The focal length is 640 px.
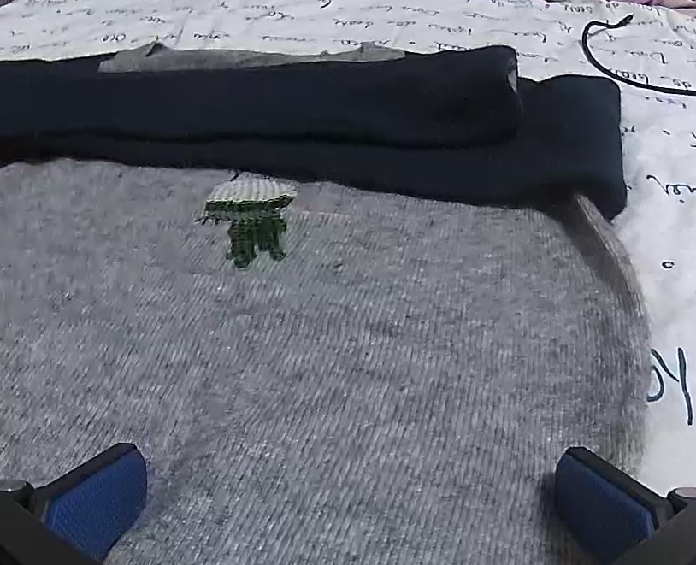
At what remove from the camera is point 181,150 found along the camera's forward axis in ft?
0.91

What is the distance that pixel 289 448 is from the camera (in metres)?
0.14

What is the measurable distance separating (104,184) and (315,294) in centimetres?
12.6

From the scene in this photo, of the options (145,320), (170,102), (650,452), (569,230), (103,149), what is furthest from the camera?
(170,102)

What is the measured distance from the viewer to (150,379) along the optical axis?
16.3cm

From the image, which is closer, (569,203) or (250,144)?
(569,203)

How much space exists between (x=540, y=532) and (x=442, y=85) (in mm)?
230

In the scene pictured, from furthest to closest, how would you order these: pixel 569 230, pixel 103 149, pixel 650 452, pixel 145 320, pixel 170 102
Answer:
pixel 170 102 > pixel 103 149 > pixel 569 230 > pixel 145 320 > pixel 650 452

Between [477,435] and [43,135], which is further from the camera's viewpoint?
[43,135]

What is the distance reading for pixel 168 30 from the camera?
19.91 inches

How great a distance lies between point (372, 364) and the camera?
0.17 metres

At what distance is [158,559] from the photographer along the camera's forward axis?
119mm

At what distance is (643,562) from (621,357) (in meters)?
0.11

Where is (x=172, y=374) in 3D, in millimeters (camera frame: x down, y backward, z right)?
(24, -165, -47)

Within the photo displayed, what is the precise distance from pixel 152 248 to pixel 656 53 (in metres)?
0.45

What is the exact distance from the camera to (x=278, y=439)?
0.15m

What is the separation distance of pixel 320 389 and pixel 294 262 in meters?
0.06

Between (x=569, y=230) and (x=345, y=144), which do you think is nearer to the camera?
(x=569, y=230)

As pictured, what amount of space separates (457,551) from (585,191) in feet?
0.52

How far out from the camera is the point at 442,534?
12.5 cm

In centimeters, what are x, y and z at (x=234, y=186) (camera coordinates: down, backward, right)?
(-3.9, -25.4, -4.6)

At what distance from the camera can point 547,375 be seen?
0.17m

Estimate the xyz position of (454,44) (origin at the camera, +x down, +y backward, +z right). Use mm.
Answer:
(-178, -450, 79)
